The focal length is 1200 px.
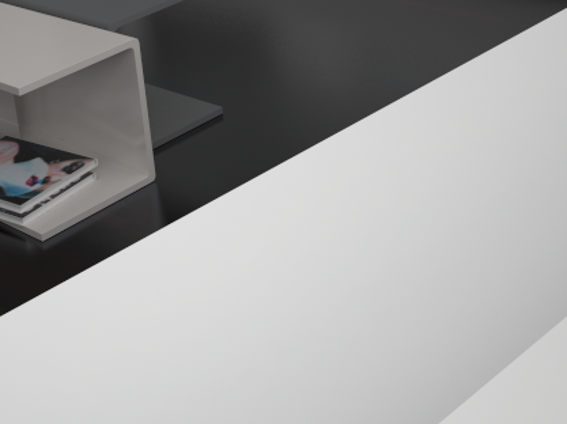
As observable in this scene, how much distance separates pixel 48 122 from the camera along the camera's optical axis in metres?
2.62

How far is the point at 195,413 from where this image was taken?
1.33 feet

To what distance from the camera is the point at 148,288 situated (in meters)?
0.47

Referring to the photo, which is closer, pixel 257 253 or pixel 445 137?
pixel 257 253

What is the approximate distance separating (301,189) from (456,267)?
9 centimetres

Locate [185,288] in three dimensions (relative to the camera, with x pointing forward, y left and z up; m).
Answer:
(0.47, 0.04, -0.03)

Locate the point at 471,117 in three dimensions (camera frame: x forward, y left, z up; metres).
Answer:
(0.59, -0.09, 0.05)

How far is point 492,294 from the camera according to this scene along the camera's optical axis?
0.46m

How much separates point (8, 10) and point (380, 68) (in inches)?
35.9

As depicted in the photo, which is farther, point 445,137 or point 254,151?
point 254,151

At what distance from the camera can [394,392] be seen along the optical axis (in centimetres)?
41

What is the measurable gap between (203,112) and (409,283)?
7.44 ft

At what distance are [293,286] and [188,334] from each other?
0.05 metres

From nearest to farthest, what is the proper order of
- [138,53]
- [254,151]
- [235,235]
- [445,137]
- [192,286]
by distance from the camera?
[192,286] → [235,235] → [445,137] → [138,53] → [254,151]

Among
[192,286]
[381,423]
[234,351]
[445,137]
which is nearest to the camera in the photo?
[381,423]

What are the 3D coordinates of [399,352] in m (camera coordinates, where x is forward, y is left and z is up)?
(0.43, -0.04, -0.05)

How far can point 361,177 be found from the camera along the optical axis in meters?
0.54

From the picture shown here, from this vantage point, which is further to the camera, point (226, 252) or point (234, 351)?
point (226, 252)

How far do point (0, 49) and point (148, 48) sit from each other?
859 mm

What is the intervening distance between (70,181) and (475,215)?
197 centimetres

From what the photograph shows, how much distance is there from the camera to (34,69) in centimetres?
220

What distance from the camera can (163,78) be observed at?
9.67 feet

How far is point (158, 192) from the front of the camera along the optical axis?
2.42 metres
